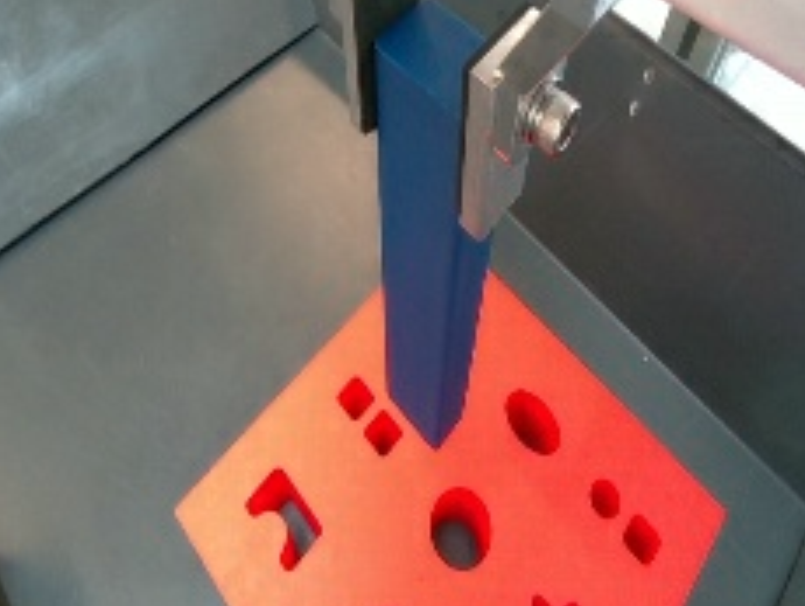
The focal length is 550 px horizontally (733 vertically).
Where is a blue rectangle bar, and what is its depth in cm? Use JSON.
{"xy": [432, 274], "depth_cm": 17.0}
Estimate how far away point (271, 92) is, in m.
0.532
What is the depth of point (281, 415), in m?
0.336
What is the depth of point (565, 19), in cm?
11.0
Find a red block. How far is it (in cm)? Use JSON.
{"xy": [327, 530], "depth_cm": 30.7}
